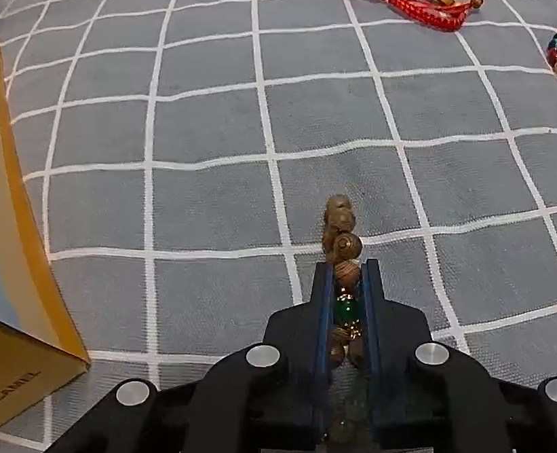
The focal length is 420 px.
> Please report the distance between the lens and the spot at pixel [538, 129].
0.152 m.
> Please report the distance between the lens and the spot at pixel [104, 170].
0.159 m.
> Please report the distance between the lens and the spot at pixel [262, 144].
0.160 m.
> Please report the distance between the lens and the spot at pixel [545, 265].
0.127 m.
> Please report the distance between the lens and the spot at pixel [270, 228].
0.145 m.
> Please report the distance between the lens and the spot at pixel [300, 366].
0.082 m.
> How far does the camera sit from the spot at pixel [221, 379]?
0.076 m.
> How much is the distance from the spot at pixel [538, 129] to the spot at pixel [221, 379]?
0.161 m.
